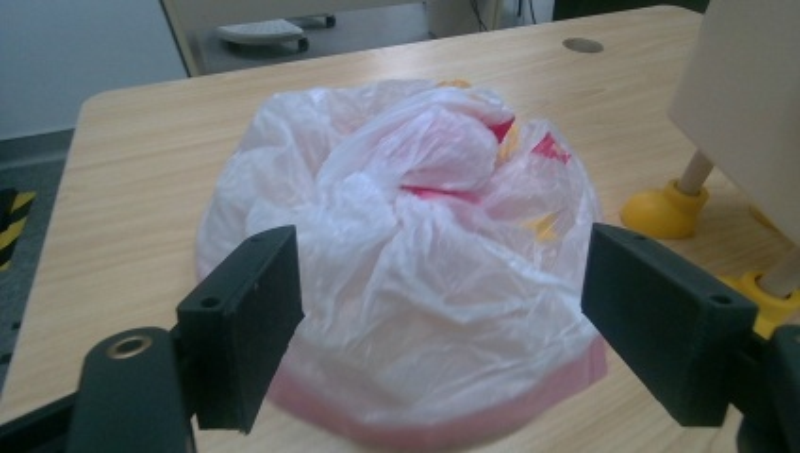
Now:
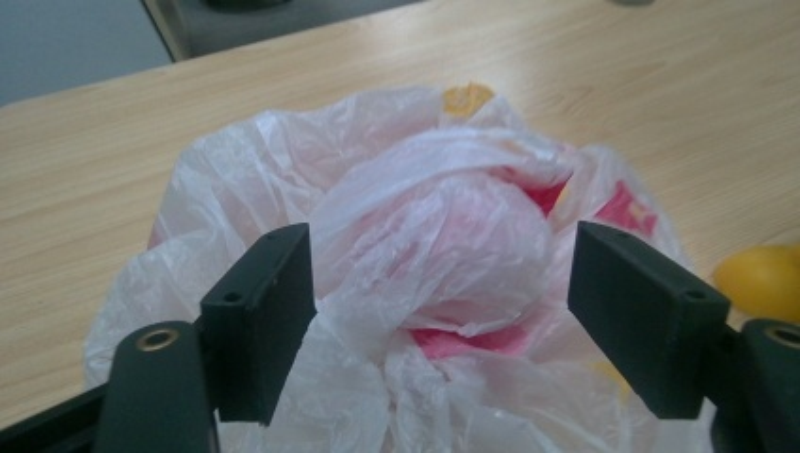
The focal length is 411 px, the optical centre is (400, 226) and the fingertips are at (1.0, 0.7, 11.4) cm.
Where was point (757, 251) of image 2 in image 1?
[647, 192]
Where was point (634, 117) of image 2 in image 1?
[578, 121]
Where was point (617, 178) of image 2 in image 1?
[547, 131]
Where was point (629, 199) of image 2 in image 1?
[552, 142]
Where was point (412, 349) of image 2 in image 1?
[411, 195]
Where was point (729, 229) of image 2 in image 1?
[635, 187]
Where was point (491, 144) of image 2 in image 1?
[462, 94]
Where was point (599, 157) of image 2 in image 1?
[536, 121]
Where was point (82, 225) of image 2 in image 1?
[167, 166]
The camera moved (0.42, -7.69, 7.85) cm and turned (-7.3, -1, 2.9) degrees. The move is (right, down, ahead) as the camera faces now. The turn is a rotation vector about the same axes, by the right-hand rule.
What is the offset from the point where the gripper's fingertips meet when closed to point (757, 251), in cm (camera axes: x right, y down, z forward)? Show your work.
In image 1: (647, 192)
Lens distortion: small
Without the rotation = (647, 192) rotated by (7.3, 1, -2.9) degrees = (659, 125)
Disparity in y = 125 - 251 = -126 px
Pixels from centre = 125 - 226 = -101 px
Depth = (focal length * move down - pixels from centre * move ahead) / disparity = (411 * (-7.69) - (-101) * 7.85) / (-126) = (-3160.59 - (-792.85)) / (-126) = -2367.74 / (-126) = 18.8 cm
Right of the camera ≈ 16.5 cm
Down from the camera ≈ 1.2 cm
Offset = (right, down, depth) - fingertips = (16.5, 1.2, 18.8) - (1.0, 0.7, 11.4) = (15.5, 0.5, 7.4) cm
Would closing now pinch that exact spot? no
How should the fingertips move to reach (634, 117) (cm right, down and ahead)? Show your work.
In image 1: (578, 121)
Lens distortion: small
Without the rotation = (578, 121) rotated by (7.3, 1, -2.9) degrees = (587, 52)
Disparity in y = 52 - 117 = -65 px
Pixels from centre = 52 - 226 = -174 px
Depth = (focal length * move down - pixels from centre * move ahead) / disparity = (411 * (-7.69) - (-174) * 7.85) / (-65) = (-3160.59 - (-1365.9)) / (-65) = -1794.69 / (-65) = 27.6 cm
Right of the camera ≈ 15.9 cm
Down from the camera ≈ -7.4 cm
Offset = (right, down, depth) - fingertips = (15.9, -7.4, 27.6) - (1.0, 0.7, 11.4) = (14.9, -8.1, 16.2) cm
Would closing now pinch that exact spot? no
